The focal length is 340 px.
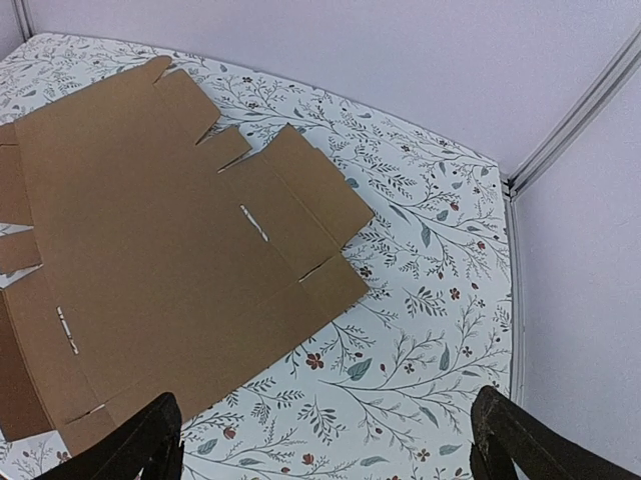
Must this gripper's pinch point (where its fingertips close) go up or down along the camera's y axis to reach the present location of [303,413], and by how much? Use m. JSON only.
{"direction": "down", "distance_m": 0.123}

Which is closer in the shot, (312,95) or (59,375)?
(59,375)

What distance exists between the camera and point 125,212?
1.223ft

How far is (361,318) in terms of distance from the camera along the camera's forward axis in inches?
14.94

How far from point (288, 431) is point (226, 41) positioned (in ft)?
2.000

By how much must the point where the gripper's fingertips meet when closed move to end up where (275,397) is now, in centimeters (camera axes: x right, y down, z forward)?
(-4.7, 10.7, 22.2)

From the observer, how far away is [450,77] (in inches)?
19.43

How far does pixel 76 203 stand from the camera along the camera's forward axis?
360mm

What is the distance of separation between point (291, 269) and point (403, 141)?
1.023 ft

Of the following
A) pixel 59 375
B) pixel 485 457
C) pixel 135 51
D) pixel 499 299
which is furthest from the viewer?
pixel 135 51

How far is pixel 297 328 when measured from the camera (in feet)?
1.170

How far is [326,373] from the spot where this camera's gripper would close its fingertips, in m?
0.262

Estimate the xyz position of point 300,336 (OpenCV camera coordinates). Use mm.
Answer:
(-22, 104, 353)

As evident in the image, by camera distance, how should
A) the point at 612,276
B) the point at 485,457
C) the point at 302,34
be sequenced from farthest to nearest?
the point at 302,34 > the point at 612,276 > the point at 485,457

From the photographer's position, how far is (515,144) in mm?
557

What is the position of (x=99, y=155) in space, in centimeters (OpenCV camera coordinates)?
(-31.4, -11.7, 40.2)

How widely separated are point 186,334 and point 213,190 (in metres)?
0.186

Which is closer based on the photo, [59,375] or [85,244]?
[59,375]

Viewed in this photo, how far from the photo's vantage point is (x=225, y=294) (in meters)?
0.357

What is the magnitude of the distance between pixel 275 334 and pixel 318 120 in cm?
34.7

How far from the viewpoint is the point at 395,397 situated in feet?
1.117

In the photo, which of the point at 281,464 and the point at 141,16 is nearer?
the point at 281,464

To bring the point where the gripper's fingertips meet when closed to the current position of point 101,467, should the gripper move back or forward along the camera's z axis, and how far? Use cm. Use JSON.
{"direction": "back", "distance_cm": 4.1}

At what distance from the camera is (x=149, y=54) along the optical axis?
0.538 metres

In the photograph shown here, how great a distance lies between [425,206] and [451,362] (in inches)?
9.01

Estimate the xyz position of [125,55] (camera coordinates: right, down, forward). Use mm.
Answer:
(-384, -358, 526)

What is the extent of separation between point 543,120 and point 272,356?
0.576 m
